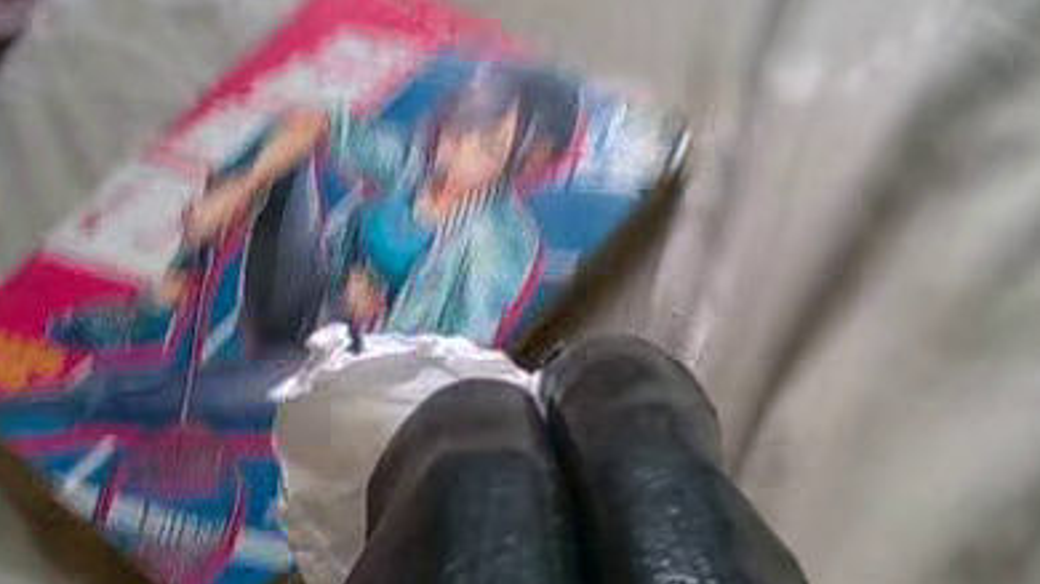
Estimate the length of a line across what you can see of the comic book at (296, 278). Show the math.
Actual span: about 20.5 cm
Edge pixels: (66, 505), (524, 55)
Span in pixels = sqrt((524 - 66)^2 + (505 - 55)^2) = 642 px
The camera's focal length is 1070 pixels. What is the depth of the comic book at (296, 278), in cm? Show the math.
Distance = focal length * actual span / span in pixels = 1070 * 20.5 / 642 = 34.2 cm
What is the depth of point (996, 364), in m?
0.32
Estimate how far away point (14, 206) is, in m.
0.35
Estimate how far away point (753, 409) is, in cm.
31.1
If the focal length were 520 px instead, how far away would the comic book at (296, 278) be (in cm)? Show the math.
Distance = focal length * actual span / span in pixels = 520 * 20.5 / 642 = 16.6 cm
